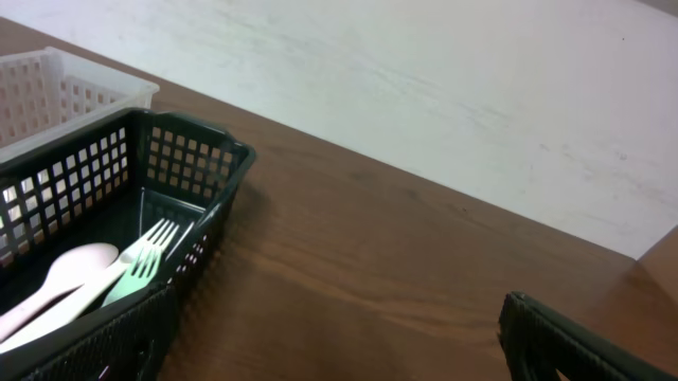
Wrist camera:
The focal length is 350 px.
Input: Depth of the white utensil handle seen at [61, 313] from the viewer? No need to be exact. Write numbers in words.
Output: Twenty-two centimetres
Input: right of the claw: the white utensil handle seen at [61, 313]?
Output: Nope
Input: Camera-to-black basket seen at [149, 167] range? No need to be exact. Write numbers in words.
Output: Thirty-three centimetres
